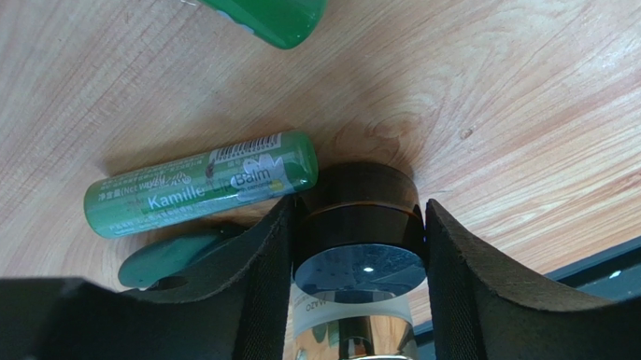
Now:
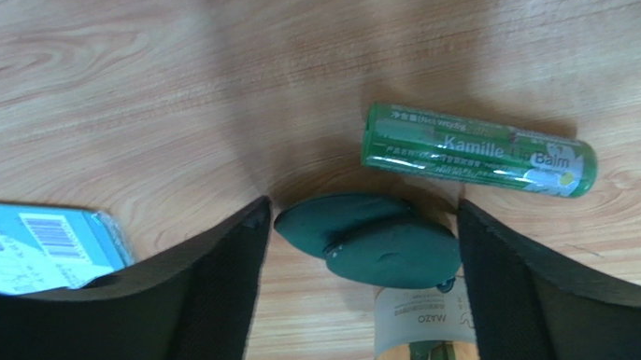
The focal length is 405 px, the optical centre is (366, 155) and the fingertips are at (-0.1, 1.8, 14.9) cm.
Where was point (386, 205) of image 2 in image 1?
[189, 241]
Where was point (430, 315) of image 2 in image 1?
[313, 302]
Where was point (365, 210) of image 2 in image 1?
[173, 253]
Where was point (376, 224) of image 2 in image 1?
[197, 256]
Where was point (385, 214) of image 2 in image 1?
[200, 245]
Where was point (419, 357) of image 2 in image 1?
[318, 335]
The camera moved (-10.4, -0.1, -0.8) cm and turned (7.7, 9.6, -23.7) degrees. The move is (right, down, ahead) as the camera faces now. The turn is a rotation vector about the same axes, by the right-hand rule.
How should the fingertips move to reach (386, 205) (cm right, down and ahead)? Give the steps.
In image 1: (189, 241)
Lens distortion: small
Without the rotation = (189, 241) rotated by (-7.7, -9.6, 23.7) degrees = (61, 205)
Shift in x = 61 - 386 = -325 px
Pixels from centre = 61 - 366 = -305 px
Depth = (focal length * move right - pixels from centre * move ahead) / shift = (405 * (-10.4) - (-305) * (-0.8)) / (-325) = (-4212 - 244) / (-325) = -4456 / (-325) = 13.7 cm
Right of the camera = (x - centre x) * depth / focal length = (386 - 366) * 13.7 / 405 = 0.7 cm
Down from the camera = (y - centre y) * depth / focal length = (205 - 155) * 13.7 / 405 = 1.7 cm
Offset = (right, down, depth) - fingertips = (0.7, 1.7, 13.7) - (-0.1, 1.8, 14.9) = (0.8, -0.1, -1.2) cm
Is that point where the fingertips would close? maybe
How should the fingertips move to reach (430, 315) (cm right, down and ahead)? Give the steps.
In image 1: (313, 302)
Lens distortion: small
Without the rotation = (313, 302) rotated by (-7.7, -9.6, 23.7) degrees = (165, 322)
Shift in x = 165 - 430 = -265 px
Pixels from centre = 165 - 366 = -201 px
Depth = (focal length * move right - pixels from centre * move ahead) / shift = (405 * (-10.4) - (-201) * (-0.8)) / (-265) = (-4212 - 160.8) / (-265) = -4372.8 / (-265) = 16.5 cm
Right of the camera = (x - centre x) * depth / focal length = (430 - 366) * 16.5 / 405 = 2.6 cm
Down from the camera = (y - centre y) * depth / focal length = (315 - 155) * 16.5 / 405 = 6.5 cm
Offset = (right, down, depth) - fingertips = (2.6, 6.5, 16.5) - (-0.1, 1.8, 14.9) = (2.7, 4.7, 1.6) cm
Is that point where the fingertips would close? no
